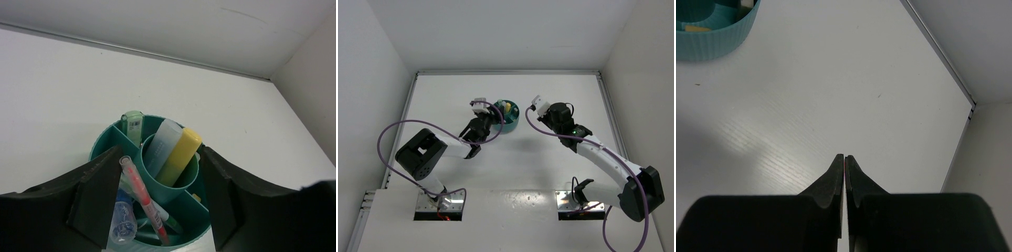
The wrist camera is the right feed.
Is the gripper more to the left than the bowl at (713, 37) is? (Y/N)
N
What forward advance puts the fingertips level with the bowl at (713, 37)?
About 10.5 cm along the axis.
